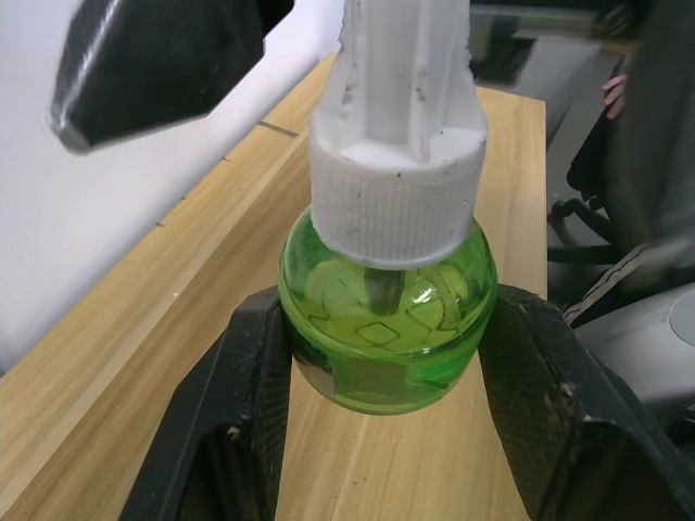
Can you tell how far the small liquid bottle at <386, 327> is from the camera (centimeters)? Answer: 6.9 cm
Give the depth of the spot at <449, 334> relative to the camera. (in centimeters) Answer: 7.2 cm
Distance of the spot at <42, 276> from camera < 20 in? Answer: Yes
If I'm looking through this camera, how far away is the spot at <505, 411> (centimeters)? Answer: 7.5 cm
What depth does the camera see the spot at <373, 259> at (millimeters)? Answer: 64 mm
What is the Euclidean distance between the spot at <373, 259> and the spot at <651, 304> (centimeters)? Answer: 36.7 cm
